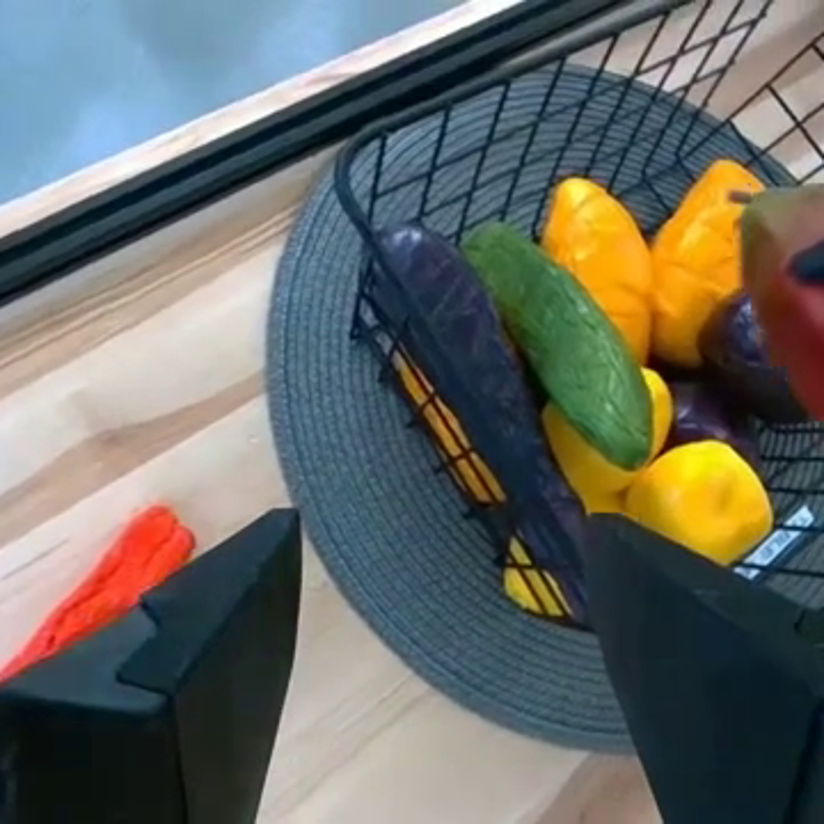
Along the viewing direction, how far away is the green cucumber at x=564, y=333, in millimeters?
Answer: approximately 284 mm
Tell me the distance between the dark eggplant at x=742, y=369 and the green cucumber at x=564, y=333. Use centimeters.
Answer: approximately 9.4 cm
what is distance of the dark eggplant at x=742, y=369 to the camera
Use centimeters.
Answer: approximately 32.0 cm
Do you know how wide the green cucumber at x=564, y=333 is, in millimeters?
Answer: approximately 33 mm
